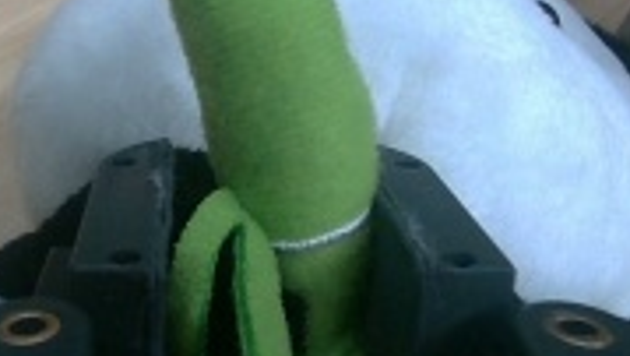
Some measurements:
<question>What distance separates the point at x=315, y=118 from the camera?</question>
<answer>75 mm</answer>
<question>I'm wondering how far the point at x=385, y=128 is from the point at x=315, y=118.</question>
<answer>26 mm</answer>
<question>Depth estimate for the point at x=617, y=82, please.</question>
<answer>132 mm</answer>
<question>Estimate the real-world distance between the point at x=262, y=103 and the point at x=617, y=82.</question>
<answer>79 mm</answer>
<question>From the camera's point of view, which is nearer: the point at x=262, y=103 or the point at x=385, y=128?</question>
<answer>The point at x=262, y=103</answer>
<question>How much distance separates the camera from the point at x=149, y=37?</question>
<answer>113 mm</answer>
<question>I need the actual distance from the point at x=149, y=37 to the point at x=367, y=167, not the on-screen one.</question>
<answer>48 mm</answer>
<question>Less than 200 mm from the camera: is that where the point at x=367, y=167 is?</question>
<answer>Yes</answer>
